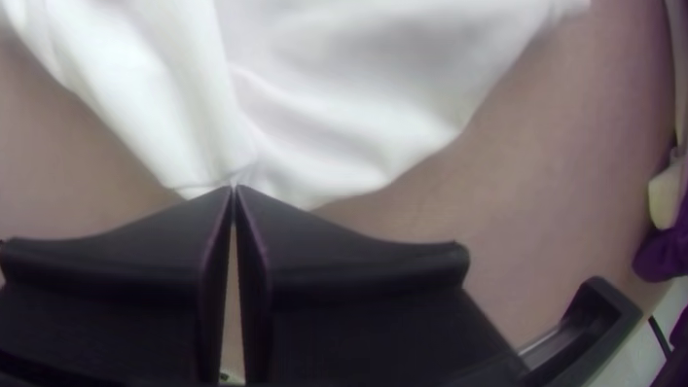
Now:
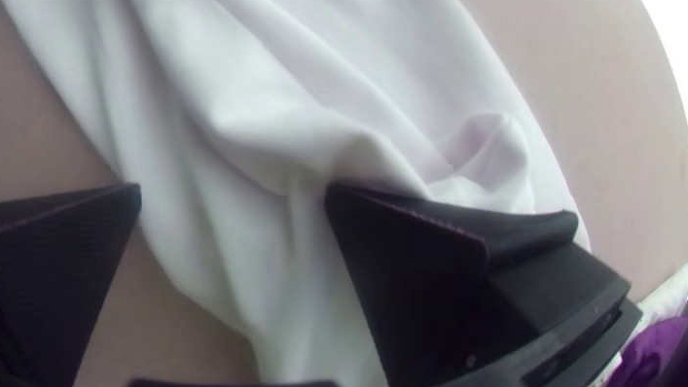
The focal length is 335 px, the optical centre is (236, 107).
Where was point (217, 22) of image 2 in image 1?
out of view
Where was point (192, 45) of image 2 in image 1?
out of view
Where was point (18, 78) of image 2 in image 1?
out of view
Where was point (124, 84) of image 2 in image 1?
out of view
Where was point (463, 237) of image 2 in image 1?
on the gripper
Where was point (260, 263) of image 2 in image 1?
out of view
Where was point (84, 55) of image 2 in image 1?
out of view
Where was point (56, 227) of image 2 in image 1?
on the gripper
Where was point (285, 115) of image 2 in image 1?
out of view
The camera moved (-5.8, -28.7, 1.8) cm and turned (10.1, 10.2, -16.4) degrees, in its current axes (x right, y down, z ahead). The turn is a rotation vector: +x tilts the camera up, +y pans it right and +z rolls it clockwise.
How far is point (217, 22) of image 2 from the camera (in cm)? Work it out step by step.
In image 1: out of view, so can't triangulate
Depth by eye ≈ 12.5 cm
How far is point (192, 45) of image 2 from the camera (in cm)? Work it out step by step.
In image 1: out of view, so can't triangulate
Depth by eye ≈ 12.3 cm
